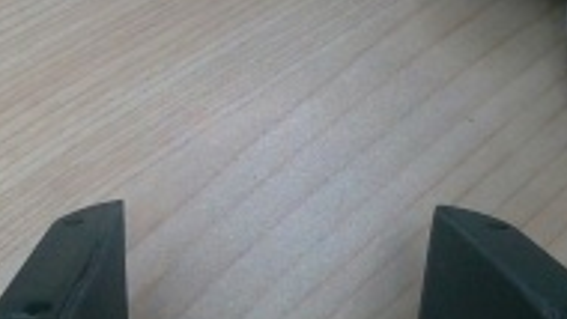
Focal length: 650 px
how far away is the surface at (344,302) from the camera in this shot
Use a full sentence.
The camera sees the surface at (344,302) at a depth of 4.4 in.

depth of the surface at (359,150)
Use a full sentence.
The estimated depth of the surface at (359,150) from the camera is 5.2 in.

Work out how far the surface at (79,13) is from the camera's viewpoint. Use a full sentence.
In this image, the depth of the surface at (79,13) is roughly 5.8 in.

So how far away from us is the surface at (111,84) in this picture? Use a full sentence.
The z-distance from the camera to the surface at (111,84) is 5.3 in.

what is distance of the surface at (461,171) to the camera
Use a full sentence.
The image puts the surface at (461,171) at a depth of 5.1 in.

